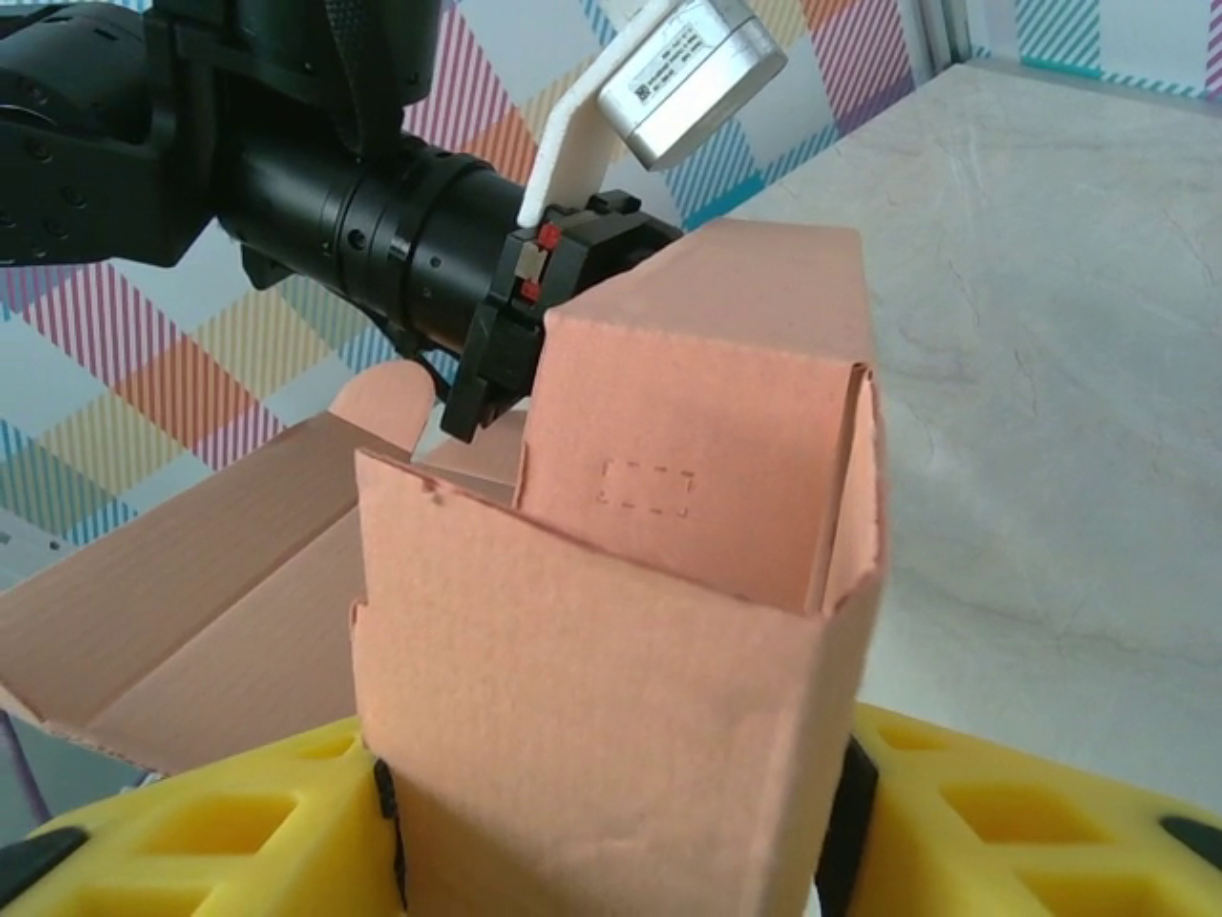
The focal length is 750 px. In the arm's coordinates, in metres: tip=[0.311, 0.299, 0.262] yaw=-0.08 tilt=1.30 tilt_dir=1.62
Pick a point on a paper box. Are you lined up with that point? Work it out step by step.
Paper box: at (608, 667)
Spot straight below the gripper: (614, 744)
Gap right in the picture ≈ 0.014 m
Gap up in the picture ≈ -0.010 m, ignoring height (the point only appears above the landing spot because of the viewpoint)
Picture right, in the arm's axes = (cos(yaw), sin(yaw)) = (cos(-0.08), sin(-0.08)) = (0.997, -0.080)
Picture up, in the arm's axes = (-sin(yaw), cos(yaw)) = (0.080, 0.997)
Move = gap right × picture right + gap up × picture up = 0.014 × (0.997, -0.080) + (-0.010) × (0.080, 0.997) = (0.013, -0.011) m
New position = tip + move = (0.311, 0.299) + (0.013, -0.011) = (0.324, 0.288) m
Distance to move = √(0.013² + (-0.011)²) = 0.017 m
Lined up (within 0.02 m)? 0.017 < 0.02, so yes
